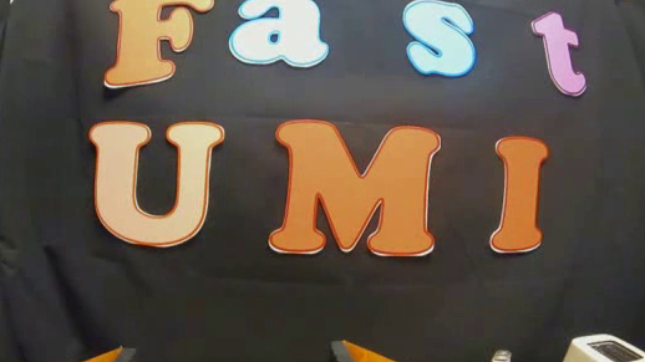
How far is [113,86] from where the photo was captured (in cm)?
90.3

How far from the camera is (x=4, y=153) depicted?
2.691 ft

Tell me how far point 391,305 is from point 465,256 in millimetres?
225

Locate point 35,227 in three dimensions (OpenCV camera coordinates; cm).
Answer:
(-73.3, 14.5, 83.2)

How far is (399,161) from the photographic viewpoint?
94.3cm

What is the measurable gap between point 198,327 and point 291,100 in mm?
664

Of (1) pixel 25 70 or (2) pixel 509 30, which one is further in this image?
(2) pixel 509 30

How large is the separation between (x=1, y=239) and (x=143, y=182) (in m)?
0.435

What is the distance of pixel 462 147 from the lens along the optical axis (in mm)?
967

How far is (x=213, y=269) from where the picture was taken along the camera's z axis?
882 millimetres

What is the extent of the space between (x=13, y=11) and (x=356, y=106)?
3.662ft

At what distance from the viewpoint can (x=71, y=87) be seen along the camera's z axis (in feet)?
2.948

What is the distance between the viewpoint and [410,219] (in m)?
0.934

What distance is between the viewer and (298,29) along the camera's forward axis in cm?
95.4

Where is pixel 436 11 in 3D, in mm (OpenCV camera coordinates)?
(346, -524, 1001)

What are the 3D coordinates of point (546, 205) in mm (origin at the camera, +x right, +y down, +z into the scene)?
(623, 78, 972)

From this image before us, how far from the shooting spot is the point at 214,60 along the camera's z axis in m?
0.927

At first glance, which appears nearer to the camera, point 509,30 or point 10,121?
point 10,121

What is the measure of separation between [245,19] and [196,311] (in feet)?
2.783

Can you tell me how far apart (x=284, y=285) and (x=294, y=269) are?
0.049m
